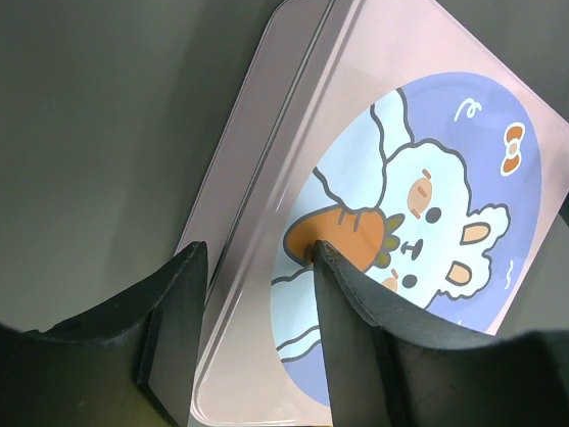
Prompt: The lid is on the left or the right of the end effector?
A. left
B. right
Response: B.

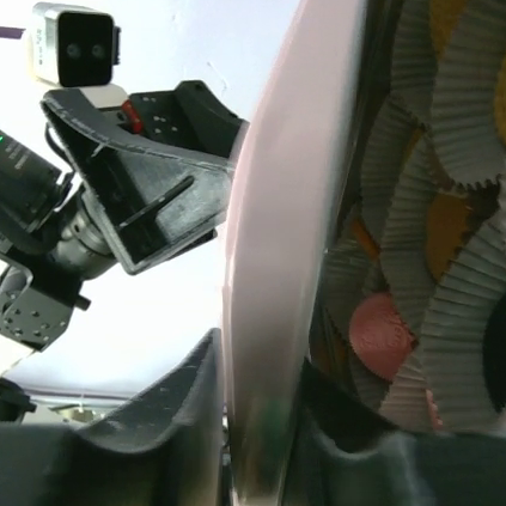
Prompt: The pink cookie at (378, 335) is on the left or the right of the end effector?
A. right
B. left
Response: A.

